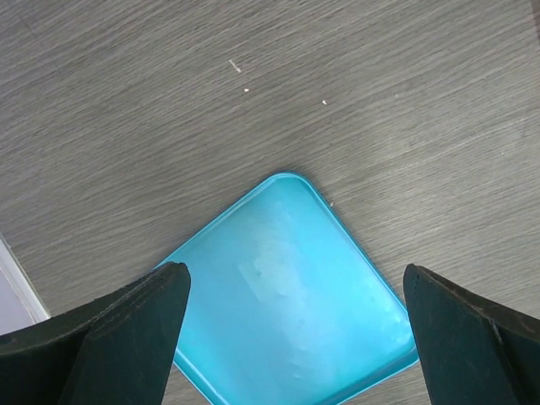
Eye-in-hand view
Find the depth of the blue lid. Answer in millimeters. No need to be exact. Write numbers in words.
Three hundred seven millimetres
